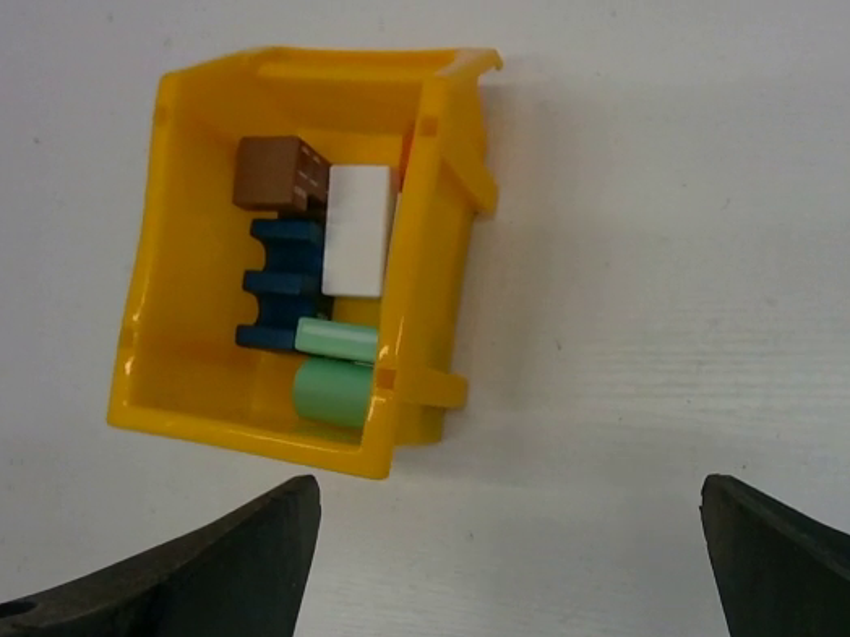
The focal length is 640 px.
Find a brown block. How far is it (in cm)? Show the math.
Position in the image: (276, 172)
Edge pixels: (236, 171), (328, 178)
Span in the image = √((328 - 236)² + (178 - 171)²) = 92 px
True span ≈ 3.9 cm
Depth = focal length · true span / span in the image = 640 · 3.9 / 92 = 27.1 cm
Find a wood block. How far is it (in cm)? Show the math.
Position in the image: (357, 229)
Edge pixels: (355, 296), (364, 166)
Span in the image = √((364 - 355)² + (296 - 166)²) = 130 px
True span ≈ 5.9 cm
Depth = focal length · true span / span in the image = 640 · 5.9 / 130 = 29.0 cm
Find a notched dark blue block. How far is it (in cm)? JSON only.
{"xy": [284, 287], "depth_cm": 28.4}
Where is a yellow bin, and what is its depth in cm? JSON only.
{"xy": [145, 274], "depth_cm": 25.1}
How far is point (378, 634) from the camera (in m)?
0.292
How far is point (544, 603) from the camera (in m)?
0.273
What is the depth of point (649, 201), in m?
0.267
